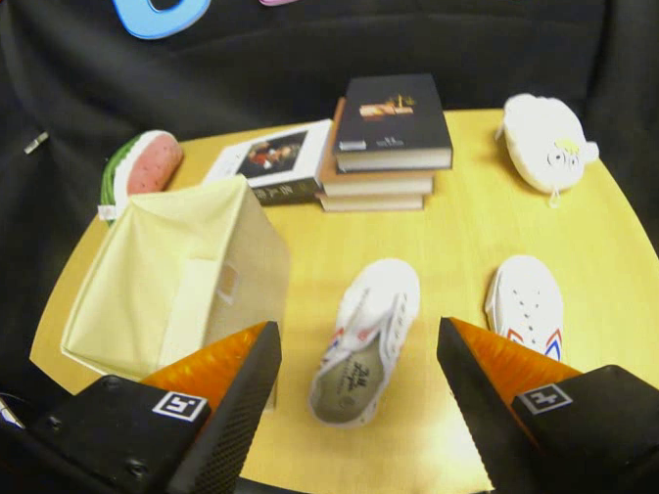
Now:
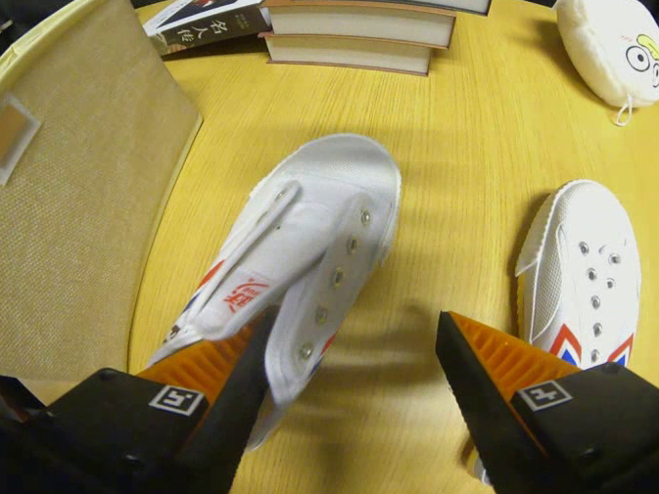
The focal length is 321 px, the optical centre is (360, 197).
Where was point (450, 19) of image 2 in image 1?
[431, 176]
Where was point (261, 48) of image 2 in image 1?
[316, 202]
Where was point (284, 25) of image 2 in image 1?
[332, 190]
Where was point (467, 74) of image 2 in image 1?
[446, 201]
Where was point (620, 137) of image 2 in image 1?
[553, 213]
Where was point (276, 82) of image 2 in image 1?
[332, 226]
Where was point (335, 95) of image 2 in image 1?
[371, 231]
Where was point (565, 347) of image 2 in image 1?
[516, 339]
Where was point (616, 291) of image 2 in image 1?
[544, 309]
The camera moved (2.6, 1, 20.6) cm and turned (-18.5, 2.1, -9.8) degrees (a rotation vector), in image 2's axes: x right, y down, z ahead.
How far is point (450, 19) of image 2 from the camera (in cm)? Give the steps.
Same point in image 1: (431, 176)
Lens distortion: too large to triangulate
Estimated depth ≈ 22.2 cm
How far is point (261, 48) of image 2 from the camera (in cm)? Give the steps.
Same point in image 1: (316, 202)
Lens distortion: too large to triangulate
Estimated depth ≈ 33.1 cm
